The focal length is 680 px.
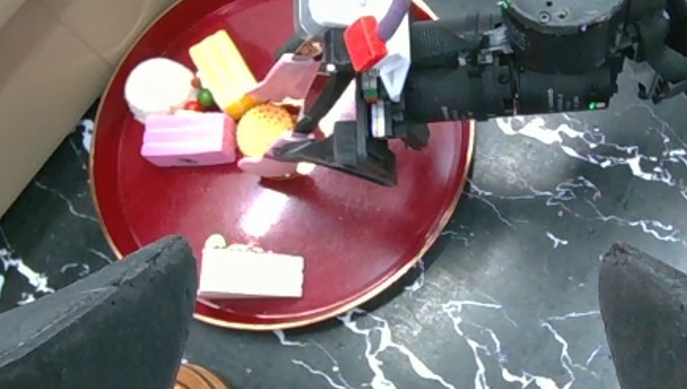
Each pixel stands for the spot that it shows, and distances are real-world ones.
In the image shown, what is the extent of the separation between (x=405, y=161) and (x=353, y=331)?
0.431 ft

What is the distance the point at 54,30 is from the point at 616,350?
18.76 inches

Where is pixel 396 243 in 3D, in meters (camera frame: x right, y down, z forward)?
(0.040, 0.035, 0.500)

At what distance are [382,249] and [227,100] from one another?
0.547ft

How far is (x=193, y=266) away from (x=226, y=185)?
0.395 m

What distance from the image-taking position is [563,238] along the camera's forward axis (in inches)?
18.88

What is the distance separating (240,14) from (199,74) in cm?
7.4

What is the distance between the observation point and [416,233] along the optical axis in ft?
1.631

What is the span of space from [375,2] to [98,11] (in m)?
0.316

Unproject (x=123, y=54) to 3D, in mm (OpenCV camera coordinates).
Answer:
(-180, -117, 577)

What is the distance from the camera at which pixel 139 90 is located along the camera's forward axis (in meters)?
0.552

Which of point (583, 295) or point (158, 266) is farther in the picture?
point (583, 295)

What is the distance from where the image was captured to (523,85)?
1.124ft

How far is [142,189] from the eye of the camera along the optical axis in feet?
1.832

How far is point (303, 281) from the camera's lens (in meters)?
0.508

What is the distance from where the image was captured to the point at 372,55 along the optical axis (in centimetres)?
27.1

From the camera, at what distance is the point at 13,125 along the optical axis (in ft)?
1.721

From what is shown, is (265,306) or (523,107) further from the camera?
(265,306)

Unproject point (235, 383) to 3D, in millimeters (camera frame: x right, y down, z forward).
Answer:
(-76, 135, 502)

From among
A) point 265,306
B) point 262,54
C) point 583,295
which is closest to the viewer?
point 583,295

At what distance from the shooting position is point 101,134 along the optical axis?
560 mm

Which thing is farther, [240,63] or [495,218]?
[240,63]

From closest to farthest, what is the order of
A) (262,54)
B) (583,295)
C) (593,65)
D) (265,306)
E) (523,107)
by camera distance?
(593,65) → (523,107) → (583,295) → (265,306) → (262,54)
